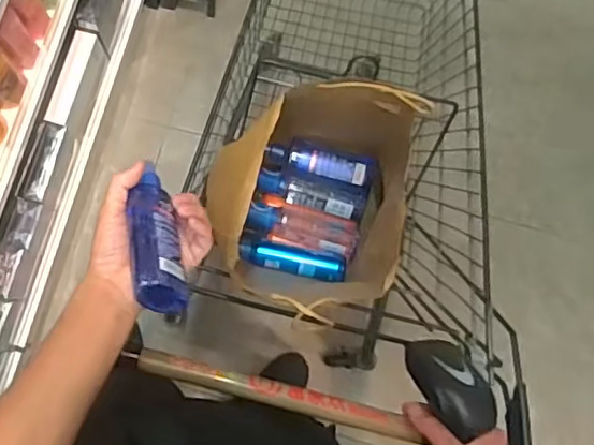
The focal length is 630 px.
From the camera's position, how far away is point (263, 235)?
94.7 cm

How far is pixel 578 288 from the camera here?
1901mm

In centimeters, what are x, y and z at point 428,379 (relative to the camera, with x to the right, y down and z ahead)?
(12.9, 15.8, 73.6)

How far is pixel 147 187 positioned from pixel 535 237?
1.514 m

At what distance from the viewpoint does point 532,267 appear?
6.315 ft

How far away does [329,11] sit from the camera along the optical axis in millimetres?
1332

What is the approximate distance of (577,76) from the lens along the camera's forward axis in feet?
6.902

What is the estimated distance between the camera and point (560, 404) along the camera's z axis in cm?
192.7

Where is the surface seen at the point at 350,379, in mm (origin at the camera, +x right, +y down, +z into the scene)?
(117, 382, 1742)

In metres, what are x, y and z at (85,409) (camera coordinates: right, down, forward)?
(-0.185, 0.156, 0.549)

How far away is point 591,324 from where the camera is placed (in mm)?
1898

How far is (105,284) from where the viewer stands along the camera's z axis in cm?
58.4

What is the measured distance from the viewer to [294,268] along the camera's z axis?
957 millimetres
